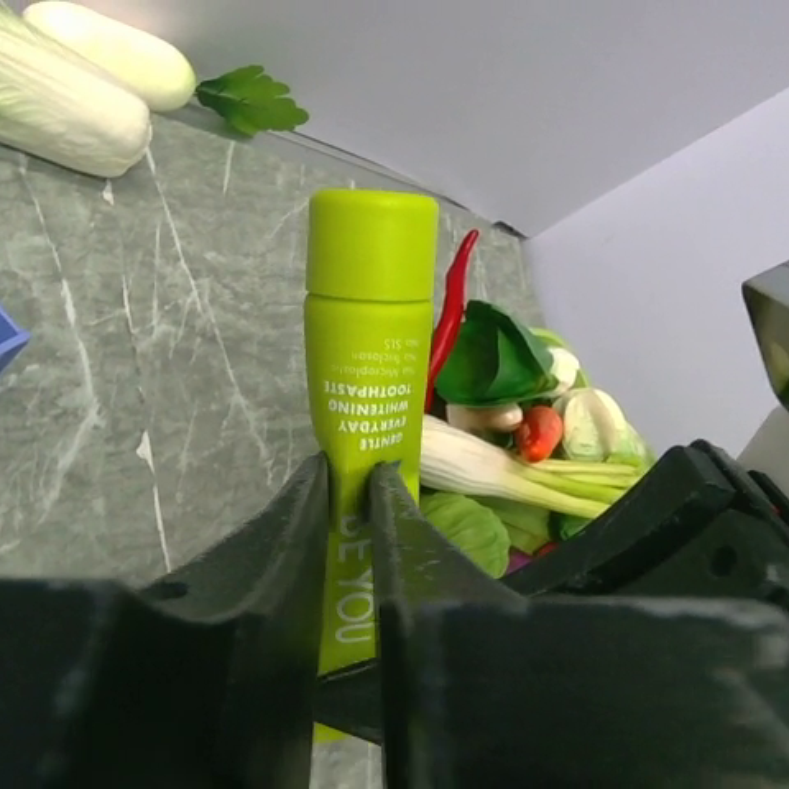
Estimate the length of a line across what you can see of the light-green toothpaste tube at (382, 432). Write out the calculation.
Actual size: about 2.5 cm
Endpoints: (315, 429), (420, 434)
Size in the image = sqrt((420 - 315)^2 + (434 - 429)^2) = 105 px
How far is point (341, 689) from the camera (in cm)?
16.8
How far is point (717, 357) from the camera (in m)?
0.77
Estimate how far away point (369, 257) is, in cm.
13.2
